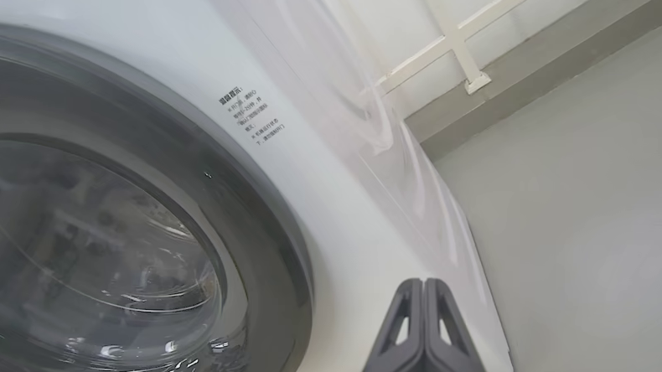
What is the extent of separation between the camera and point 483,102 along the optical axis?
117.1 centimetres

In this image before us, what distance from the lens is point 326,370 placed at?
0.520 m

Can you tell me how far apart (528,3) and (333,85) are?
3.487 ft

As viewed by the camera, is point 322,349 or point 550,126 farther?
point 550,126

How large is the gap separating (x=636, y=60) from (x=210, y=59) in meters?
1.082

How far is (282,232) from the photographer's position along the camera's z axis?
399mm

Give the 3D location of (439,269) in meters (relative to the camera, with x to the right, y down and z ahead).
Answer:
(0.125, 0.096, 0.462)

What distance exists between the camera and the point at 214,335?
20.01 inches

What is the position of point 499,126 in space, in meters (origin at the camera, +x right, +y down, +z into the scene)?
(0.496, -0.181, 1.198)

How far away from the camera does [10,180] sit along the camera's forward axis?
47.9 cm

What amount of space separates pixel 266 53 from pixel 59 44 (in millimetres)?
152

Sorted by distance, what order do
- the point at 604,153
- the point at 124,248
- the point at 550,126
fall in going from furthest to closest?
the point at 550,126 > the point at 604,153 > the point at 124,248

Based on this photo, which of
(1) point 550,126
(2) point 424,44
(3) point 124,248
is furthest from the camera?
(2) point 424,44

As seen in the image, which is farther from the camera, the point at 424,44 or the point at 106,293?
the point at 424,44

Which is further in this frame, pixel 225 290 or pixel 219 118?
pixel 225 290

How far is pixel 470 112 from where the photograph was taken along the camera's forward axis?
3.884ft

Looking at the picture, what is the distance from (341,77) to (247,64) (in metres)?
0.228

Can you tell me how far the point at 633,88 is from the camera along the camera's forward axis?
2.914 ft

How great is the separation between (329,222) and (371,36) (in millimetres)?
1019

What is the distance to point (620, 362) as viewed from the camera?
43.8 centimetres

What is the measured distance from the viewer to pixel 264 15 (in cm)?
41.3

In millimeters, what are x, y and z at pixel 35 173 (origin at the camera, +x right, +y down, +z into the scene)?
(-293, -9, 473)

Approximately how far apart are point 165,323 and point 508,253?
1.923ft
